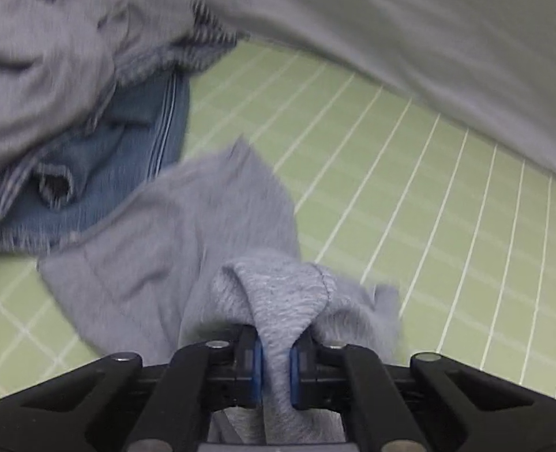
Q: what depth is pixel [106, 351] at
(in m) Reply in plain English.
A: Seen from the camera, pixel [106, 351] lies at a depth of 0.263 m.
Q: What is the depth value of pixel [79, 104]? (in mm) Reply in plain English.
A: In this image, the depth of pixel [79, 104] is roughly 325 mm.
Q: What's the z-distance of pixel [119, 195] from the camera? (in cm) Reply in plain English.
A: In camera coordinates, pixel [119, 195] has a depth of 34.8 cm.
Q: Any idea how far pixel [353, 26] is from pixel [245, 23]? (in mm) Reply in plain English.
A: The direct distance between pixel [353, 26] and pixel [245, 23] works out to 150 mm.
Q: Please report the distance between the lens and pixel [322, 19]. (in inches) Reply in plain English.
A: From where the picture was taken, pixel [322, 19] is about 18.9 in away.
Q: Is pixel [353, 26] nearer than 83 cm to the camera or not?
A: Yes
